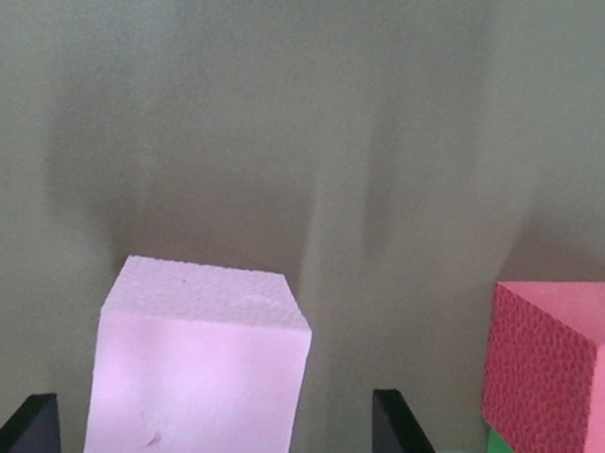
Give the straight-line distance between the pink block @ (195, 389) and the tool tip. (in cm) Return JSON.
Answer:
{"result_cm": 2.9}
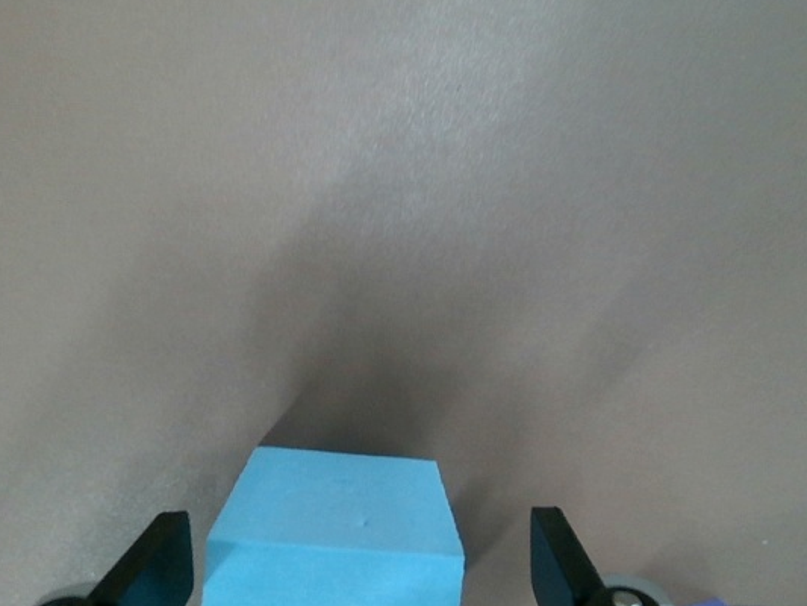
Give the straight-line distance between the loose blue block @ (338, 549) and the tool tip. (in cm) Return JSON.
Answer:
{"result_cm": 3.0}
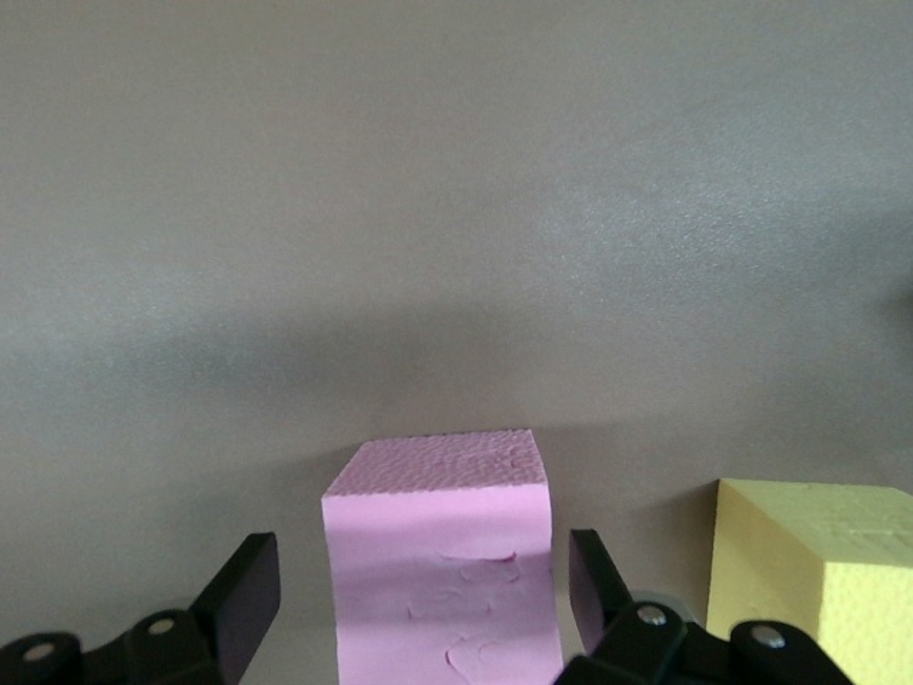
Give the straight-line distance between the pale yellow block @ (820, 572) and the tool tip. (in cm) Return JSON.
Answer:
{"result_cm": 10.5}
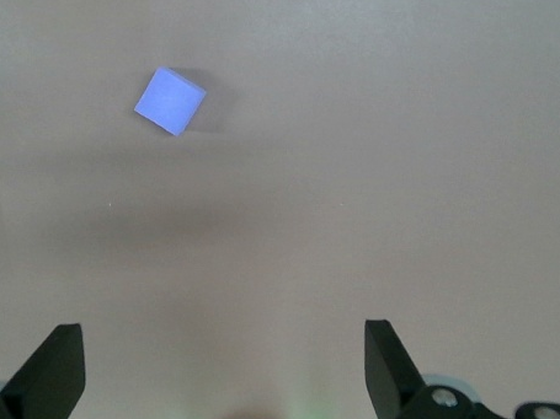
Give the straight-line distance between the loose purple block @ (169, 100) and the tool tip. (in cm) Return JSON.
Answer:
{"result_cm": 42.4}
